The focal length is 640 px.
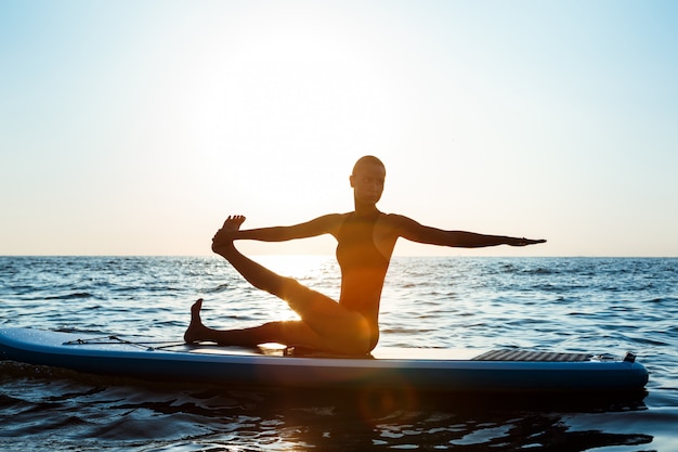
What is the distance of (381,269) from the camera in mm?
5426

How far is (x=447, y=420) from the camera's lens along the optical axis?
4781 millimetres

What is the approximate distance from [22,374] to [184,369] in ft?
6.09

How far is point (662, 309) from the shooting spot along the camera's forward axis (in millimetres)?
14641

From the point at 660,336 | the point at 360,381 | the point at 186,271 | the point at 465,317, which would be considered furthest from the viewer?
the point at 186,271

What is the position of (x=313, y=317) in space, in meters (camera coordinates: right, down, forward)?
(-0.22, 0.77, 5.39)

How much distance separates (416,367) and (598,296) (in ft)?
54.4

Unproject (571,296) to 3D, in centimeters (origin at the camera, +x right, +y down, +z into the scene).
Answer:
(730, 221, 2000)

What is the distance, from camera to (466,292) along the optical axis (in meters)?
22.4

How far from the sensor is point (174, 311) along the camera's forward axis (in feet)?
46.7

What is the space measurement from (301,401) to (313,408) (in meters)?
0.21

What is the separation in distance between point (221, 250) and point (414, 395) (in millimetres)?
2046

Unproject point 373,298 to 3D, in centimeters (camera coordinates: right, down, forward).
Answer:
(29, 62, 543)

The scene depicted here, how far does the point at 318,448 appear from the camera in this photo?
13.2 ft

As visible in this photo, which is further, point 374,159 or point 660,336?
point 660,336

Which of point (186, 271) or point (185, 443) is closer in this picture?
point (185, 443)

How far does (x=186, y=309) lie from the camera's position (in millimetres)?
15008

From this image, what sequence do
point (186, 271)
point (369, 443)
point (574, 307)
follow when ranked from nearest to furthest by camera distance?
point (369, 443) < point (574, 307) < point (186, 271)

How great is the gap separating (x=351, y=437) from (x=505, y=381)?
1623mm

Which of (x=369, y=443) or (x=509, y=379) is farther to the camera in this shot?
(x=509, y=379)

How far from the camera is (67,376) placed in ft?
20.0

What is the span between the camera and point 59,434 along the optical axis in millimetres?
4359

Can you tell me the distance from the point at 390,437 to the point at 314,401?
114cm
